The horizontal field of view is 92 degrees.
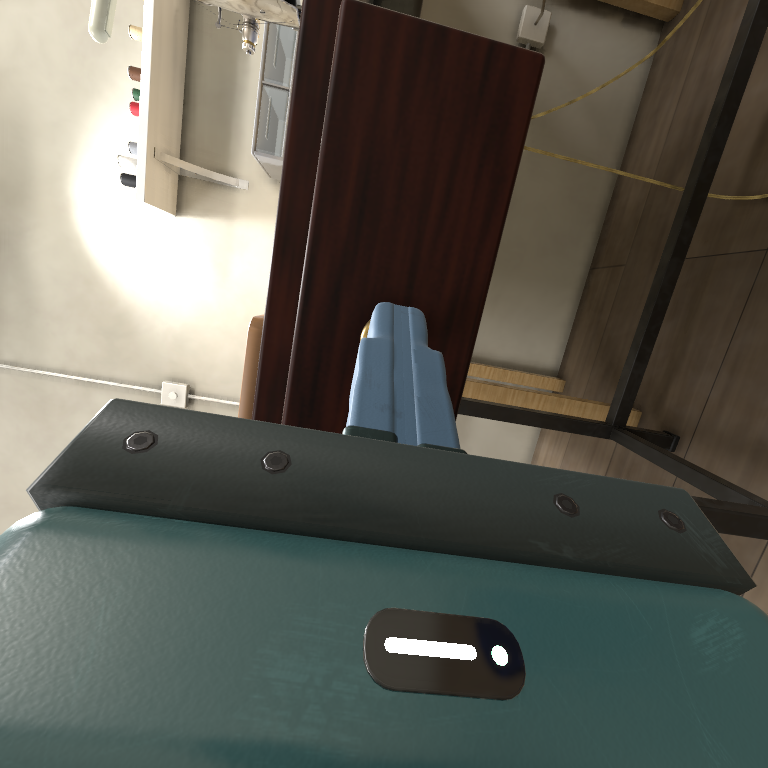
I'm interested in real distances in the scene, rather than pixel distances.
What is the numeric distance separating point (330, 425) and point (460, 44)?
17.4cm

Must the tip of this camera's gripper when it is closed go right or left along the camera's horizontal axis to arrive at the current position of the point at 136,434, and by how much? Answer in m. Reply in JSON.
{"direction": "left", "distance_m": 0.043}

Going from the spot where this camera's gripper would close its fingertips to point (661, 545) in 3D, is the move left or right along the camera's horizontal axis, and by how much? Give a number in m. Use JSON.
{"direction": "right", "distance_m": 0.042}

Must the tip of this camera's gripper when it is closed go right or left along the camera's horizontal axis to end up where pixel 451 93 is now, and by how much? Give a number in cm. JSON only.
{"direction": "right", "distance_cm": 2.4}

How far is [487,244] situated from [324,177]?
0.257ft

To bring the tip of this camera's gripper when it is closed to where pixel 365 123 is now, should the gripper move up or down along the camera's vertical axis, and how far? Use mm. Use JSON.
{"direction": "up", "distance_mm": 87}

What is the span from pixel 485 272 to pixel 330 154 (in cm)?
8.5

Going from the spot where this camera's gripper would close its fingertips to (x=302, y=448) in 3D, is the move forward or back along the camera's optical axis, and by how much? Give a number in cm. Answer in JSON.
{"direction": "back", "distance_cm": 8.8}

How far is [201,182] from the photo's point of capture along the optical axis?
3.385 ft

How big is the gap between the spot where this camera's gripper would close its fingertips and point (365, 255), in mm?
41

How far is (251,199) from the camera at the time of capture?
41.35 inches

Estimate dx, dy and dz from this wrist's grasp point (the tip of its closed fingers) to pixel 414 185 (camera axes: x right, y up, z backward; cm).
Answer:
(0.9, 6.4, -1.2)

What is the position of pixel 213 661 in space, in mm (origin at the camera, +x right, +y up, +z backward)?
(-17, -28, -38)

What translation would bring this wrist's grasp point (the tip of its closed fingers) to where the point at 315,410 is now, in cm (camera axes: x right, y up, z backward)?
(-3.9, -3.6, -3.3)

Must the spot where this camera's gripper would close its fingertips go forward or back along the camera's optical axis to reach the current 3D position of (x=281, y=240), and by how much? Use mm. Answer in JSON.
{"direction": "forward", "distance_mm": 99}

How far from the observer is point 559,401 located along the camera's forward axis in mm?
842

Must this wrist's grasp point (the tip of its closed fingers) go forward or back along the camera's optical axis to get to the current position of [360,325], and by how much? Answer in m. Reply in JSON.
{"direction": "forward", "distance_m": 0.025}

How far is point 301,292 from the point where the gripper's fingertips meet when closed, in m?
0.051

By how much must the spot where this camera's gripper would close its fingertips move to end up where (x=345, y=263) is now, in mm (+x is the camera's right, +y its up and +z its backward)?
(-22, 32, -18)

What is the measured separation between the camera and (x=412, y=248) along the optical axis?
0.169 m
